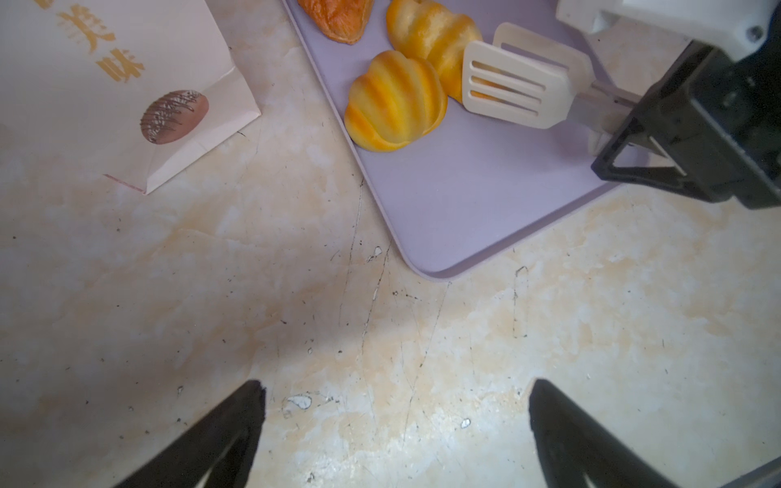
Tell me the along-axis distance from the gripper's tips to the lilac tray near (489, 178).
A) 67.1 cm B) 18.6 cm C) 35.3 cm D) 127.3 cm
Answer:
B
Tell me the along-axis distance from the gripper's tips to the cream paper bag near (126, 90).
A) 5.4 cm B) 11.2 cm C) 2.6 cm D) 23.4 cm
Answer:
B
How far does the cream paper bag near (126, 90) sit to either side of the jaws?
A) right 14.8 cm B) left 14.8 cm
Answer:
B
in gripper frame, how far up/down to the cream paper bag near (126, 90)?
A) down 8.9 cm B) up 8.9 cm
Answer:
B
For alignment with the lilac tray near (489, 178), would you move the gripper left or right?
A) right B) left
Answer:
A
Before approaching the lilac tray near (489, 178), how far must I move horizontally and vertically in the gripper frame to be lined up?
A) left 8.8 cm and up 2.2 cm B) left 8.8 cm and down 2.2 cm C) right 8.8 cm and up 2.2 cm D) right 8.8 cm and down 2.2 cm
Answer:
C
